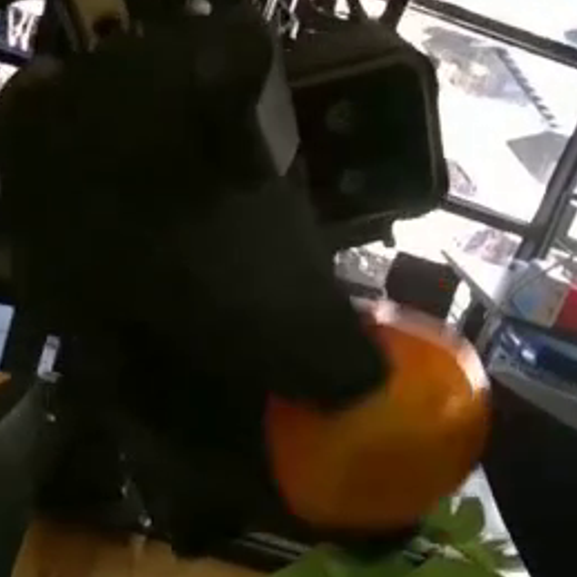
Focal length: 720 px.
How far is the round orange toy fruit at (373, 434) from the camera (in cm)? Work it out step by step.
Real span: about 3.4 cm
Opposite edges: (289, 507), (473, 349)
Span in pixels = sqrt((473 - 289)^2 + (507 - 349)^2) = 243 px
Depth = focal length * real span / span in pixels = 720 * 3.4 / 243 = 10.1 cm
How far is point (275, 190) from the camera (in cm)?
11.2
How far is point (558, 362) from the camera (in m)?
2.75
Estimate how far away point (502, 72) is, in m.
3.30
